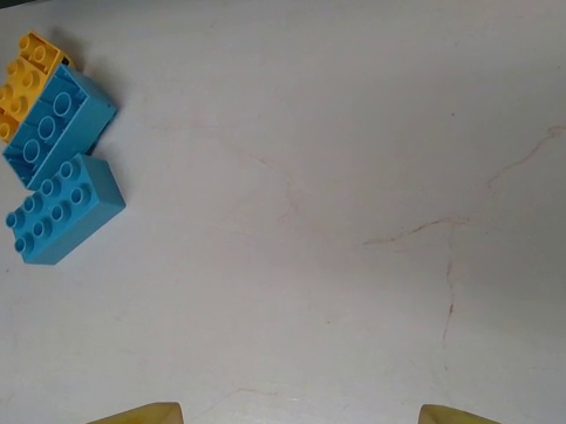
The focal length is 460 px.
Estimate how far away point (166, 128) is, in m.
0.245
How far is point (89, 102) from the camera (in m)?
0.240
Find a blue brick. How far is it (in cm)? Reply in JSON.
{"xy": [74, 203], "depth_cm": 23.8}
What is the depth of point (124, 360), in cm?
25.0
